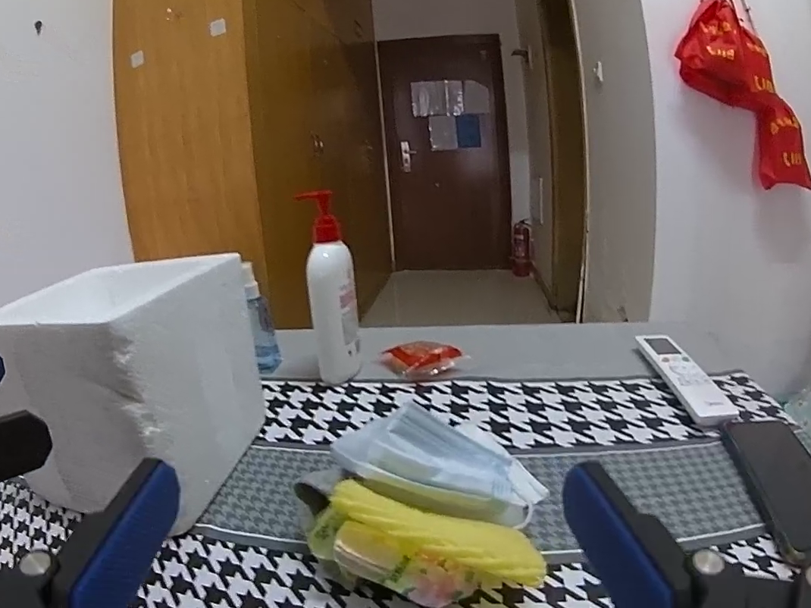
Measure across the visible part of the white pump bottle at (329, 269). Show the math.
Actual span ~ 20.0 cm
Endpoints: (320, 190), (342, 383)
Span in pixels = sqrt((342 - 320)**2 + (383 - 190)**2) = 194 px
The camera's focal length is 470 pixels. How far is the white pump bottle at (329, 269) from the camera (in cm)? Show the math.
Distance = focal length * actual span / span in pixels = 470 * 20.0 / 194 = 48.5 cm
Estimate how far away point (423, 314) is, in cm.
296.0
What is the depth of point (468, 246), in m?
3.899
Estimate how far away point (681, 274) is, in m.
1.188
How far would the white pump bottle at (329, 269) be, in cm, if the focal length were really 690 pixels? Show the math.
Distance = focal length * actual span / span in pixels = 690 * 20.0 / 194 = 71.1 cm
